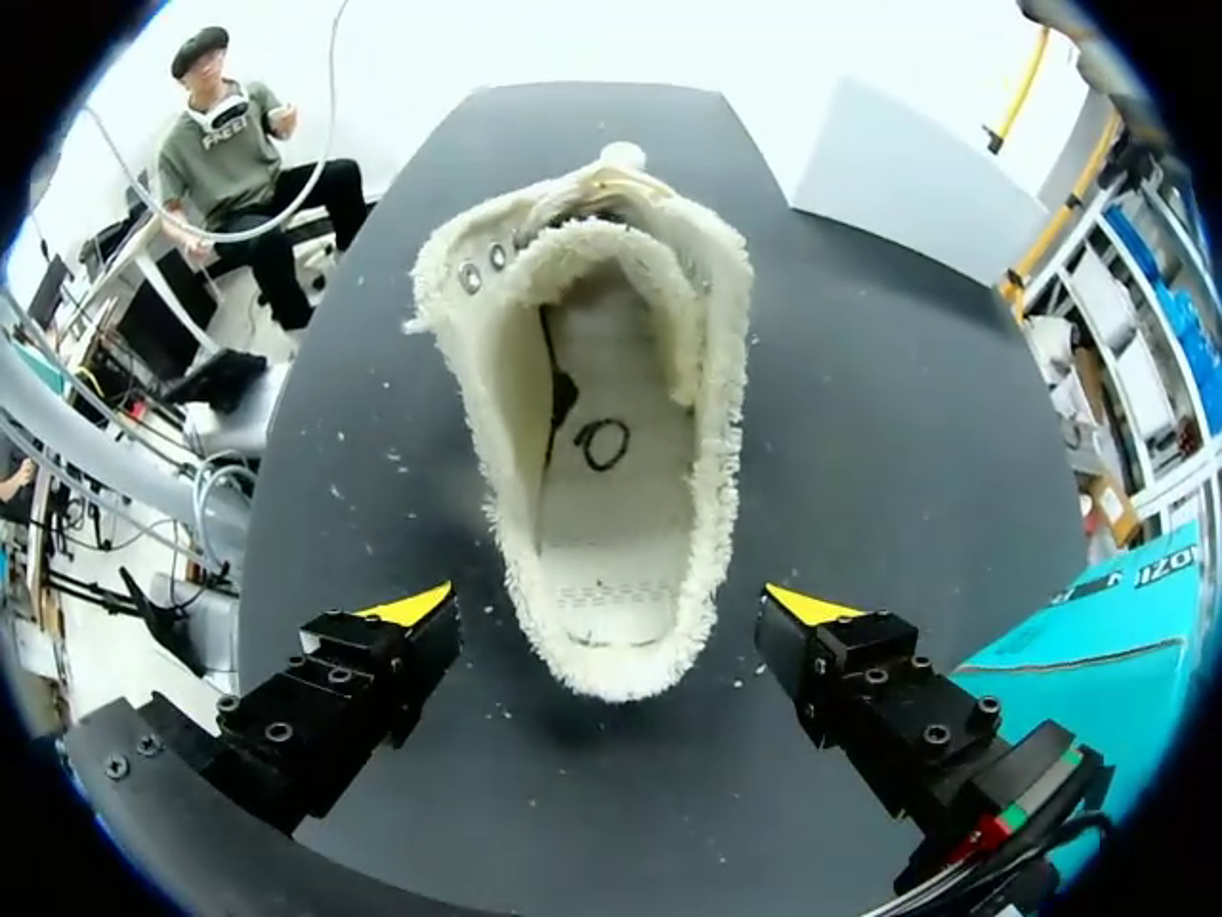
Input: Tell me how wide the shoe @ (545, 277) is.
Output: 0.079 m
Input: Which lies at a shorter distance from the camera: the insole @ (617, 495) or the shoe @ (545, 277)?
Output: The shoe
